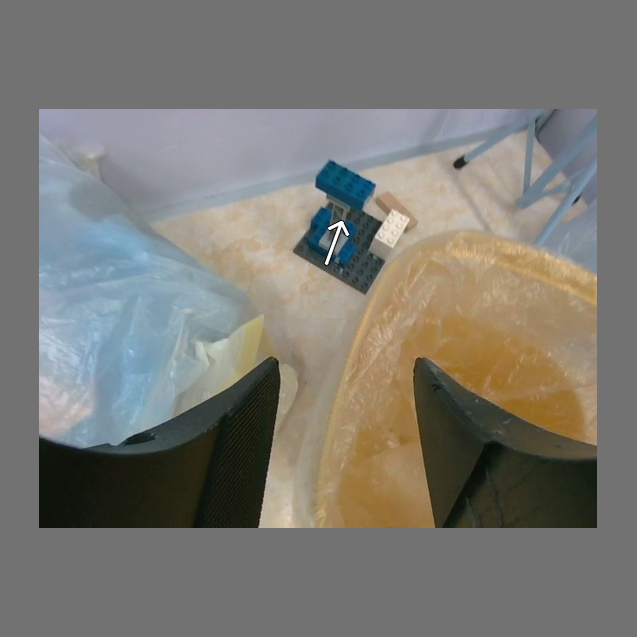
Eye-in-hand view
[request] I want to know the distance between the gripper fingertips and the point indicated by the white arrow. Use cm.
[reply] 38.2 centimeters
